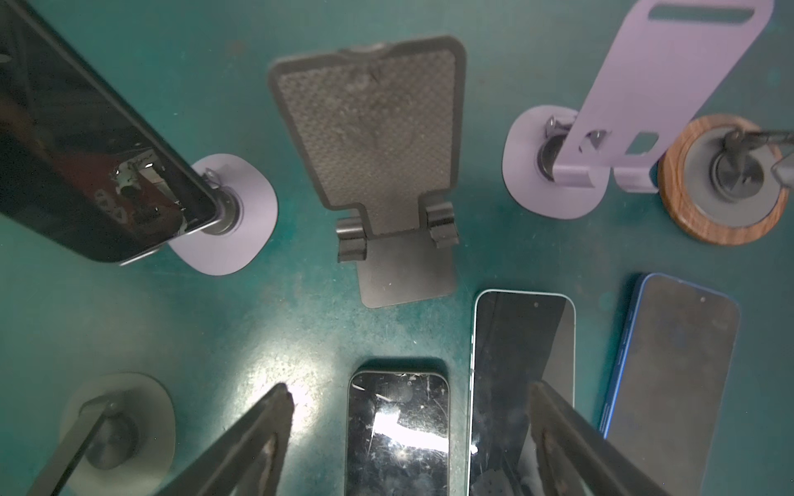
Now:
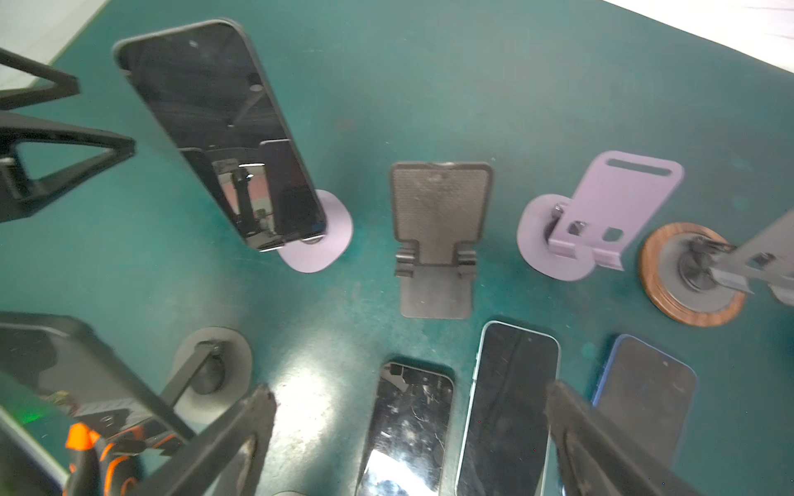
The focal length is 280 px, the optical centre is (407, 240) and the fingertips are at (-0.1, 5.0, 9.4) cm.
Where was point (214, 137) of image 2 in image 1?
out of view
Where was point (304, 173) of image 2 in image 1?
[147, 133]
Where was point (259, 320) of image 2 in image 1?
[171, 352]
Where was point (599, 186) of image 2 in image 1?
[633, 61]
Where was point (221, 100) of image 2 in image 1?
out of view
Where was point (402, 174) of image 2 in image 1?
[296, 85]
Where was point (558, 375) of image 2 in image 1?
[575, 341]
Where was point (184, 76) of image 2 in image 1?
out of view
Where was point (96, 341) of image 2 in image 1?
out of view
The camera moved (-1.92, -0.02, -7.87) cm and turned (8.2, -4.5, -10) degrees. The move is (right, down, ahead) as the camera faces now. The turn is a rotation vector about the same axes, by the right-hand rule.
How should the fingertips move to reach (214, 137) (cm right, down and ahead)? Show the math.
Same point in image 1: out of view, so can't triangulate
Estimated depth ≈ 18.7 cm
Right of the camera ≈ -13.0 cm
Down from the camera ≈ -6.5 cm
Offset = (right, down, depth) - fingertips = (-13.0, -6.5, 18.7) - (-0.1, 5.0, 9.4) = (-12.9, -11.5, 9.3) cm
Between the fingers? no
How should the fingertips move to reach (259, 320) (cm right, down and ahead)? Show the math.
Same point in image 1: (171, 352)
Lens distortion: small
Corrected for the turn = (171, 352) rotated by (-8.2, 4.5, 10) degrees = (176, 350)
Disparity in x = 176 - 259 = -83 px
Pixels from centre = 176 - 407 = -231 px
Depth = (focal length · move right - pixels from centre · move ahead) / disparity = (280 · (-1.92) - (-231) · (-7.87)) / (-83) = (-537.6 - 1817.97) / (-83) = -2355.57 / (-83) = 28.4 cm
Right of the camera ≈ -15.1 cm
Down from the camera ≈ 7.7 cm
Offset = (right, down, depth) - fingertips = (-15.1, 7.7, 28.4) - (-0.1, 5.0, 9.4) = (-15.0, 2.7, 19.0) cm
Between the fingers? no
